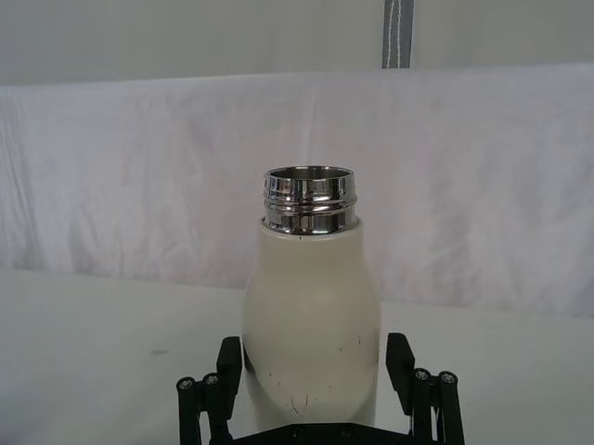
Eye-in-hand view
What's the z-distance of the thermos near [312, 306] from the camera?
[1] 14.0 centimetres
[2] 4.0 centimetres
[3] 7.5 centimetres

[1]

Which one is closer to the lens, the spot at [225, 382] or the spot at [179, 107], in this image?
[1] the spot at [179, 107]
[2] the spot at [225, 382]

[2]

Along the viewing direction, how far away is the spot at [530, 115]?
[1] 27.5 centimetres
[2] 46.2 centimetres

[2]

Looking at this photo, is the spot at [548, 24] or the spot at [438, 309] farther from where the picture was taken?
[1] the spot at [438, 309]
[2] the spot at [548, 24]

[2]

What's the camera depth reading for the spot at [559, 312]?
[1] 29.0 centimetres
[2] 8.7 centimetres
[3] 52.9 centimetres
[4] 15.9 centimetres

[3]

